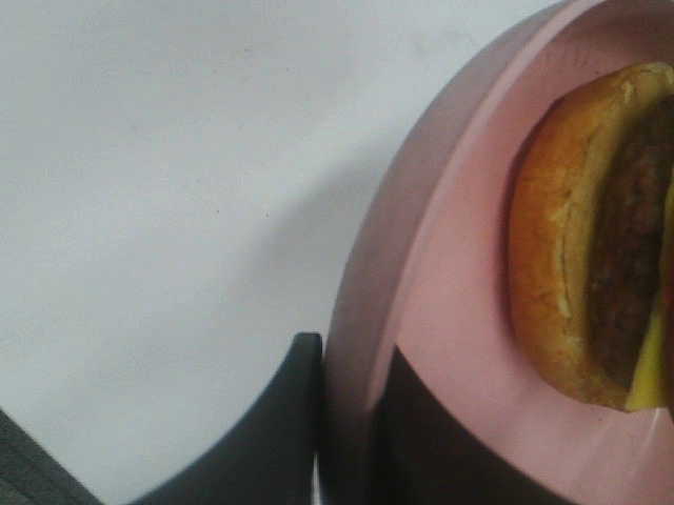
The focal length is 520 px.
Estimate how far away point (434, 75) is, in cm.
35.4
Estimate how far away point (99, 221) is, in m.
0.245
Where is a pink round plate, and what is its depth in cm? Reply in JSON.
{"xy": [441, 263], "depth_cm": 13.9}
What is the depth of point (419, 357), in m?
0.138
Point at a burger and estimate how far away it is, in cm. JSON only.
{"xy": [590, 243], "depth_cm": 13.2}
